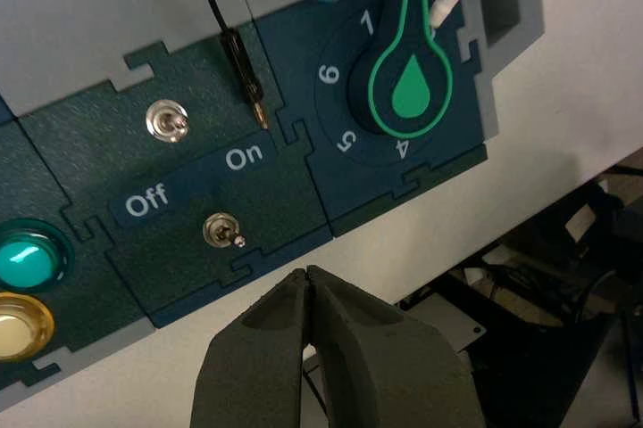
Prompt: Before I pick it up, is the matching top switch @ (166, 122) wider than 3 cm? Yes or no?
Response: No

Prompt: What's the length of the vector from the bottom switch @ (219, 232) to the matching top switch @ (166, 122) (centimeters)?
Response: 5.4 cm

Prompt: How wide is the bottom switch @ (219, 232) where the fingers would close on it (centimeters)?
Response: 1.6 cm

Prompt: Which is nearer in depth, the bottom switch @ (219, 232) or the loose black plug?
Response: The loose black plug

